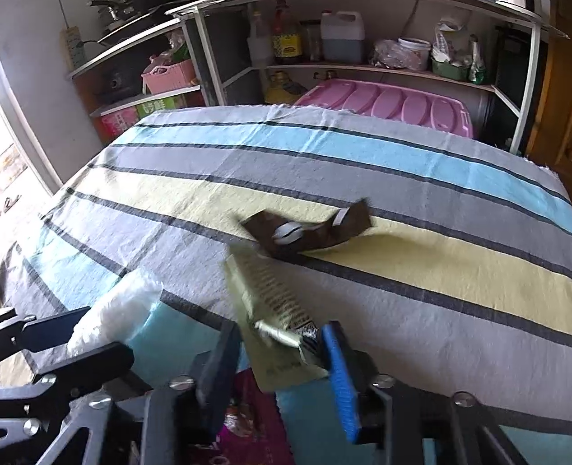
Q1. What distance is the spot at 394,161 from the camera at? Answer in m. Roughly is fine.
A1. 0.21 meters

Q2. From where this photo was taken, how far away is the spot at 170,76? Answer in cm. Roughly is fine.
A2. 79 centimeters

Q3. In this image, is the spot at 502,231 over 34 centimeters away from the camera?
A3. No

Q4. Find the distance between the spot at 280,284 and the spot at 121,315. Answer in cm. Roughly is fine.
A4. 8 centimeters

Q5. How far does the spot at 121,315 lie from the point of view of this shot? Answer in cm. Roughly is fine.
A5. 11 centimeters

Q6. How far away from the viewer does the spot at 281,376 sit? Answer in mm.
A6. 104 millimeters

